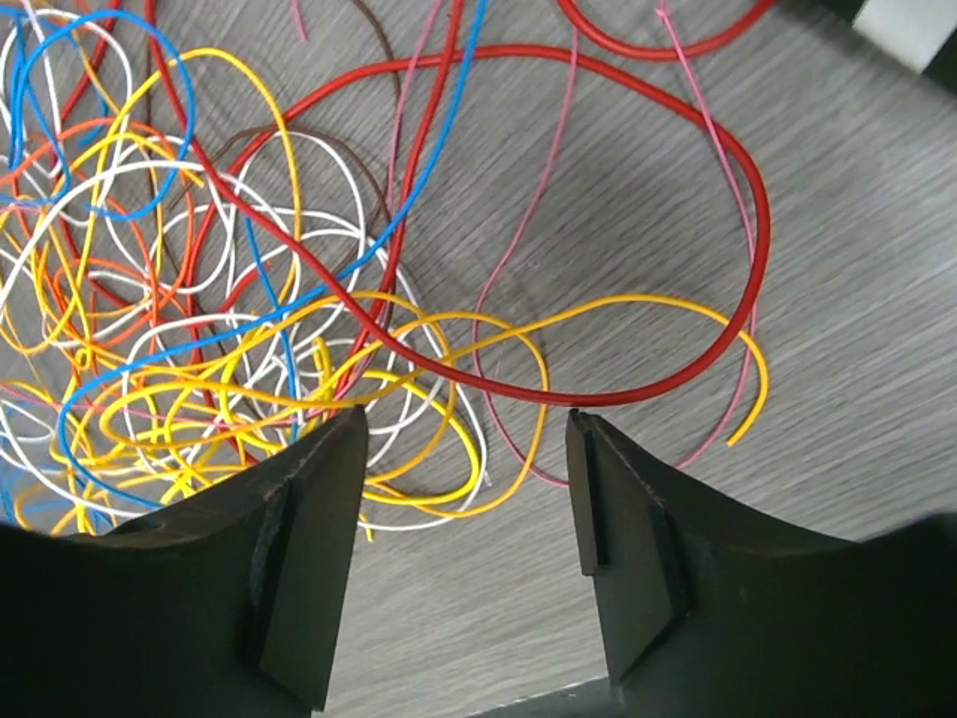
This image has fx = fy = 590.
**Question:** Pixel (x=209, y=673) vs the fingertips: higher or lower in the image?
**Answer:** In the image, pixel (x=209, y=673) appears lower than the fingertips.

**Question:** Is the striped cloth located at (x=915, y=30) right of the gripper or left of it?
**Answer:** That's right.

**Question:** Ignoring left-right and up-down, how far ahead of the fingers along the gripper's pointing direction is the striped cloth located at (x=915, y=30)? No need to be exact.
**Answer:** Estimated 5 centimetres.

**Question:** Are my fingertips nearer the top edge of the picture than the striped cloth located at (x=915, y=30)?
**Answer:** No.

